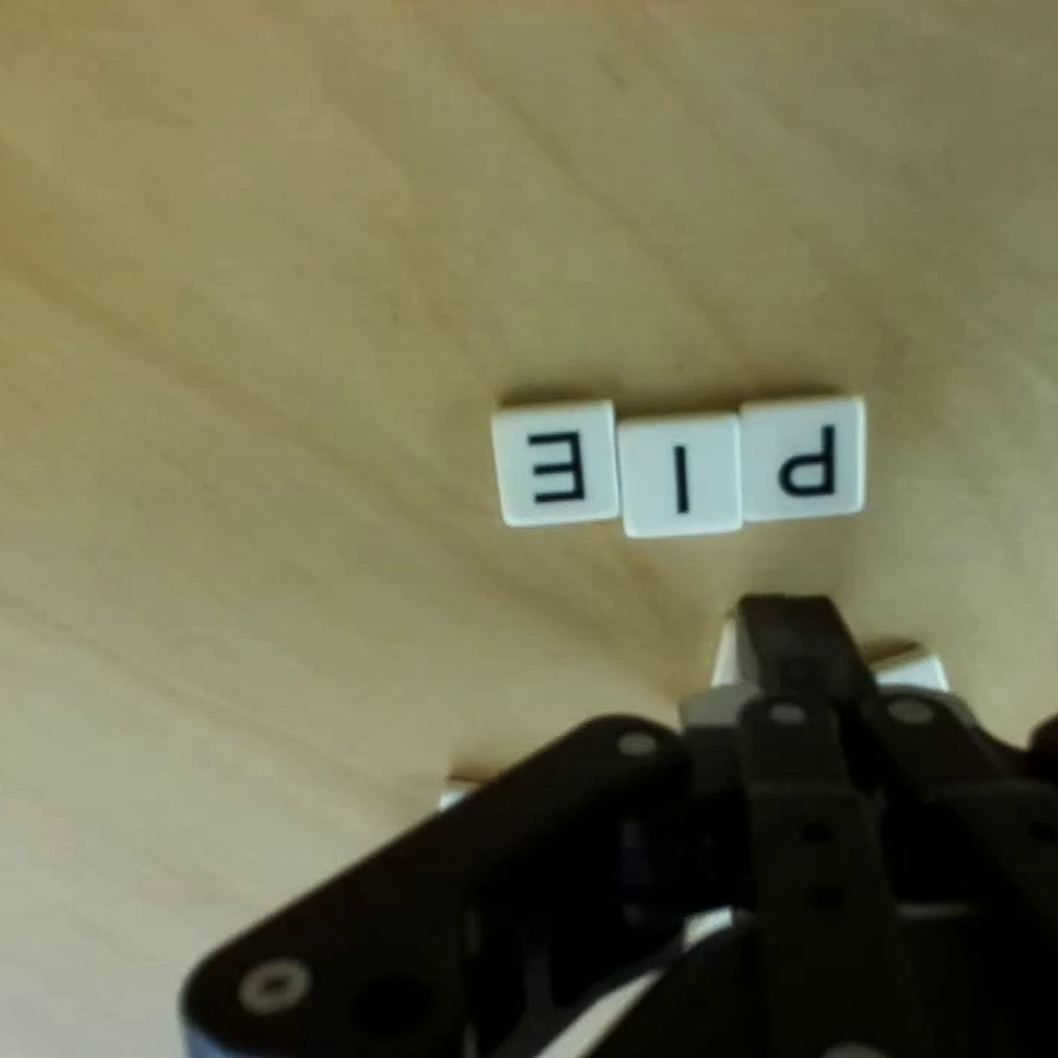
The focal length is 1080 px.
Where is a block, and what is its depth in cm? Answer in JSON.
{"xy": [681, 450], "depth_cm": 16.4}
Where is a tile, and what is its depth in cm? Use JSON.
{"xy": [804, 435], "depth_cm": 16.3}
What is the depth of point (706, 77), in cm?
14.8
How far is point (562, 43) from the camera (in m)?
0.147
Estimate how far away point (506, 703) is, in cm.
18.5
